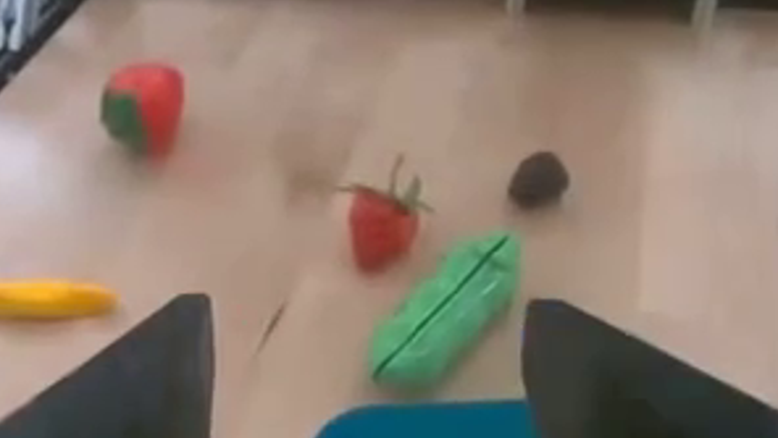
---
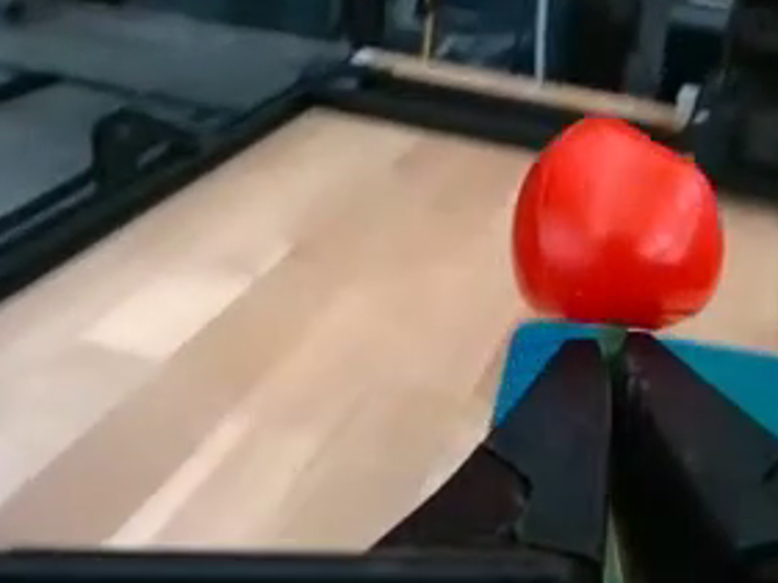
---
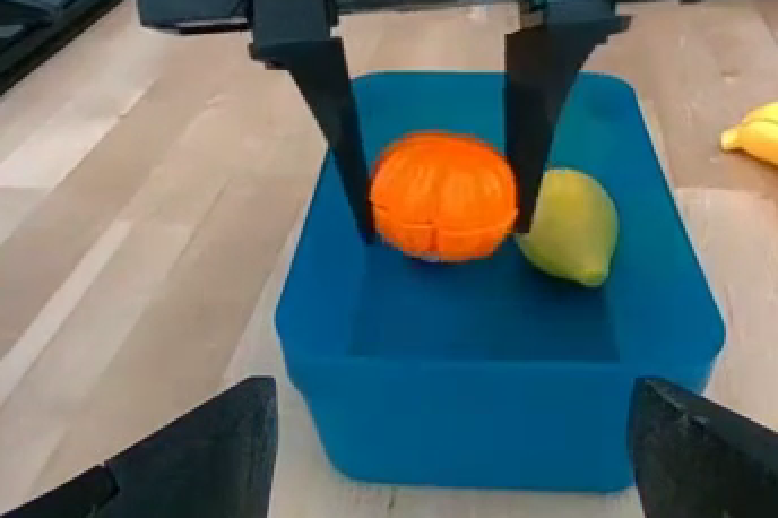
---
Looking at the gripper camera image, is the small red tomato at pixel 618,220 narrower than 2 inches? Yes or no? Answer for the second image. Yes
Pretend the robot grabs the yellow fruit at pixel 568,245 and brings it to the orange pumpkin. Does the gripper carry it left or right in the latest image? Left
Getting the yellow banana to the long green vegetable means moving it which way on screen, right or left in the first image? Right
